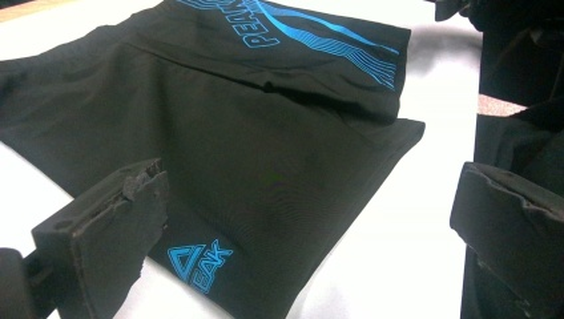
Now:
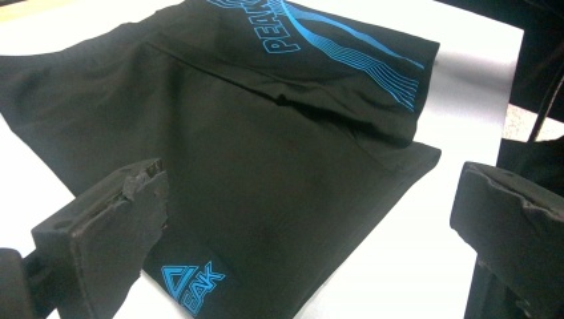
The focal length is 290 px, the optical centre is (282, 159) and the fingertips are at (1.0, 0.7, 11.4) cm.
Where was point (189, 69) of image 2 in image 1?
[173, 66]
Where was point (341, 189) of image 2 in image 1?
[335, 165]
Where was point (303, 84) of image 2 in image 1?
[288, 71]
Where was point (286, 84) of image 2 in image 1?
[271, 73]
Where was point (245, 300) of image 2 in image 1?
[255, 273]
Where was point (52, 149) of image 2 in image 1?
[38, 149]
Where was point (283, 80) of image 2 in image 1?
[268, 70]
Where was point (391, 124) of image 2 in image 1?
[376, 102]
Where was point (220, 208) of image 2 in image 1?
[219, 190]
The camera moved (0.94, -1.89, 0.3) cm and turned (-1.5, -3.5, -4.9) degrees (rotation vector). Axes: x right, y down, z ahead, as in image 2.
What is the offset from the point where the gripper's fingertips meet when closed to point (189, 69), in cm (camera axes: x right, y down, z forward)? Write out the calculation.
Match in image 1: (173, 66)
Lens distortion: small
With the camera's turn undone = (173, 66) rotated by (1.5, 3.5, 4.9) degrees = (200, 51)
Shift in y = 51 − 69 = -18 px
Pixels from centre = 51 − 159 = -108 px
Depth = (focal length × move down − pixels from centre × move ahead) ÷ shift = (290 × (-1.89) − (-108) × 0.3) ÷ (-18) = (-548.1 − (-32.4)) ÷ (-18) = -515.7 ÷ (-18) = 28.7 cm
Right of the camera = (x − centre x) × depth ÷ focal length = (189 − 282) × 28.7 ÷ 290 = -9.2 cm
Down from the camera = (y − centre y) × depth ÷ focal length = (69 − 159) × 28.7 ÷ 290 = -8.9 cm
Offset = (right, down, depth) − fingertips = (-9.2, -8.9, 28.7) − (1.0, 0.7, 11.4) = (-10.2, -9.6, 17.3) cm
Between the fingers? no
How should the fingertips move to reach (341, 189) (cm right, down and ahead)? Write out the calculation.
Match in image 1: (335, 165)
Lens distortion: small
With the camera's turn undone = (335, 165) rotated by (1.5, 3.5, 4.9) degrees = (353, 163)
Shift in y = 163 − 189 = -26 px
Pixels from centre = 163 − 159 = 4 px
Depth = (focal length × move down − pixels from centre × move ahead) ÷ shift = (290 × (-1.89) − 4 × 0.3) ÷ (-26) = (-548.1 − 1.2) ÷ (-26) = -549.3 ÷ (-26) = 21.1 cm
Right of the camera = (x − centre x) × depth ÷ focal length = (341 − 282) × 21.1 ÷ 290 = 4.3 cm
Down from the camera = (y − centre y) × depth ÷ focal length = (189 − 159) × 21.1 ÷ 290 = 2.2 cm
Offset = (right, down, depth) − fingertips = (4.3, 2.2, 21.1) − (1.0, 0.7, 11.4) = (3.3, 1.5, 9.7) cm
Between the fingers? no
